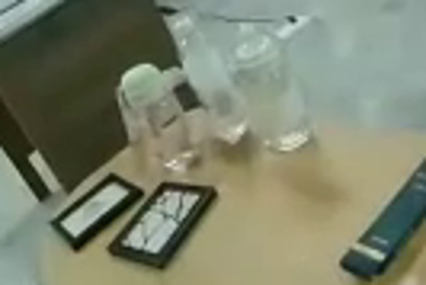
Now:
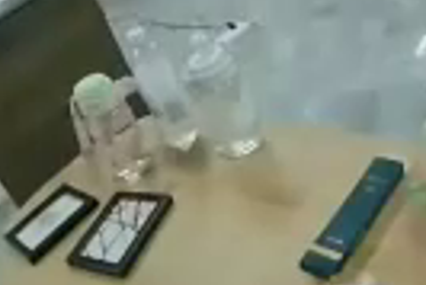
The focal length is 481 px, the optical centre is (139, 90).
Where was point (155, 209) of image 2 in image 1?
[198, 201]
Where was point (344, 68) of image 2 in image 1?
[406, 65]
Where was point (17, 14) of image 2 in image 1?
[70, 5]
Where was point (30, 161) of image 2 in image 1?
[81, 151]
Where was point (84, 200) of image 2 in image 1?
[130, 190]
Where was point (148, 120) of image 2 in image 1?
[198, 112]
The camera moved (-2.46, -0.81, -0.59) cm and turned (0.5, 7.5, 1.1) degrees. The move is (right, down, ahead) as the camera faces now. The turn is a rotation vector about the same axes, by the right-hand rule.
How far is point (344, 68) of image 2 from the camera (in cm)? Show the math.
Match in image 1: (406, 65)
Lens distortion: too large to triangulate
Estimated depth ≈ 167.3 cm
